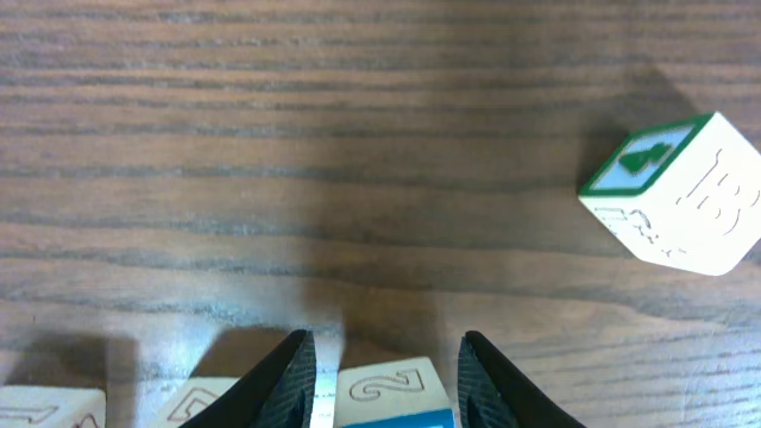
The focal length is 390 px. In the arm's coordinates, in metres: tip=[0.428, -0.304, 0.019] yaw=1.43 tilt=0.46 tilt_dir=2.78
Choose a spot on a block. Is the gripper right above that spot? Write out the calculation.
Block: at (672, 194)
Where the gripper would land: (371, 321)
Gap right in the picture ≈ 0.071 m
Gap up in the picture ≈ 0.040 m
Picture right, in the arm's axes = (cos(yaw), sin(yaw)) = (cos(1.43), sin(1.43)) = (0.140, 0.990)
Picture up, in the arm's axes = (-sin(yaw), cos(yaw)) = (-0.990, 0.140)
Move = gap right * picture right + gap up * picture up = 0.071 * (0.140, 0.990) + 0.040 * (-0.990, 0.140) = (-0.030, 0.076) m
Goal = tip + move = (0.428, -0.304) + (-0.030, 0.076) = (0.398, -0.228) m
Distance to move = sqrt((-0.030)^2 + 0.076^2) = 0.082 m
Lined up (within 0.02 m)? 0.082 >= 0.02, so no
